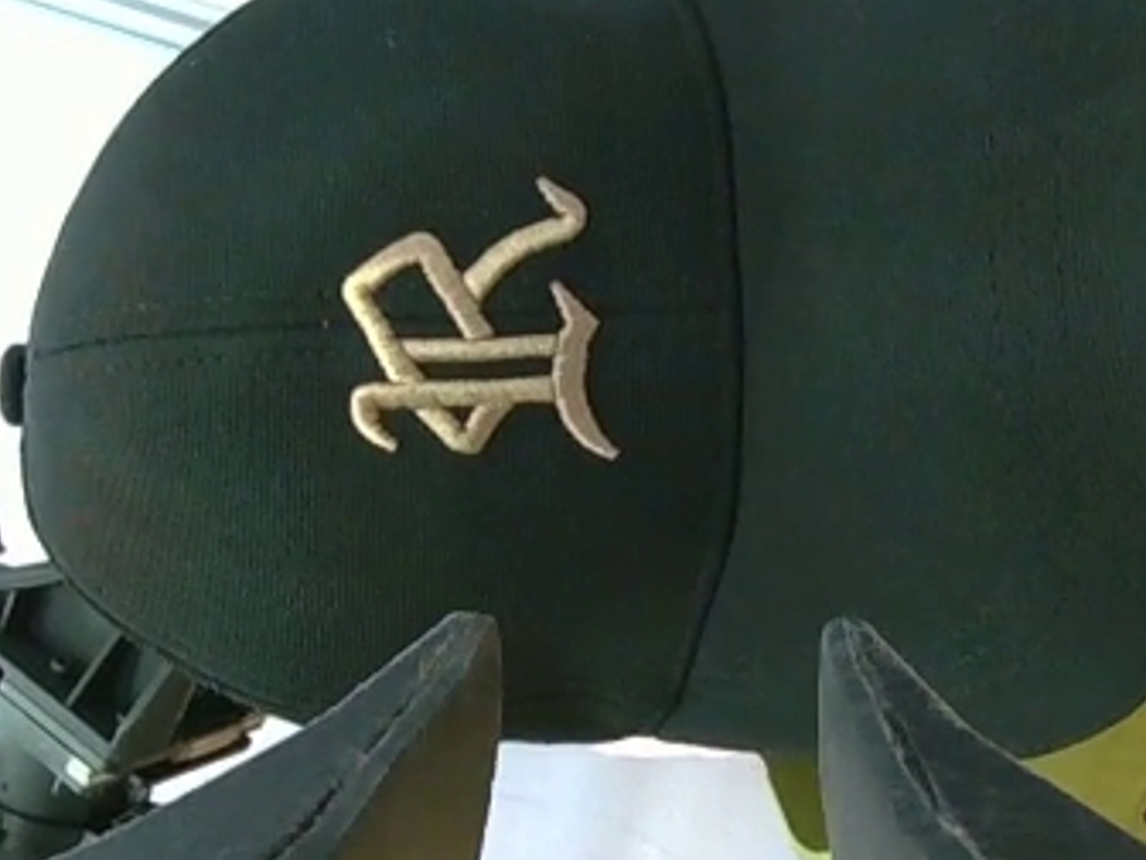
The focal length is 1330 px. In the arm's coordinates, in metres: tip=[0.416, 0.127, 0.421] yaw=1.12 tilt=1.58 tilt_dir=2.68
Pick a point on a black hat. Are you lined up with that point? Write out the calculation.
Black hat: at (690, 284)
Where the gripper would land if lowered straight down: right of the image
Offset right in the image: about -0.012 m
Offset up in the image: about 0.081 m
Image right, in the arm's axes = (cos(yaw), sin(yaw)) = (cos(1.12), sin(1.12)) = (0.436, 0.900)
Image up, in the arm's axes = (-sin(yaw), cos(yaw)) = (-0.900, 0.436)
Move = offset right * image right + offset up * image up = -0.012 * (0.436, 0.900) + 0.081 * (-0.900, 0.436) = (-0.078, 0.025) m
New position = tip + move = (0.416, 0.127) + (-0.078, 0.025) = (0.338, 0.152) m
Length of the move = sqrt((-0.078)^2 + 0.025^2) = 0.082 m
Lined up (within 0.02 m)? 0.082 >= 0.02, so no
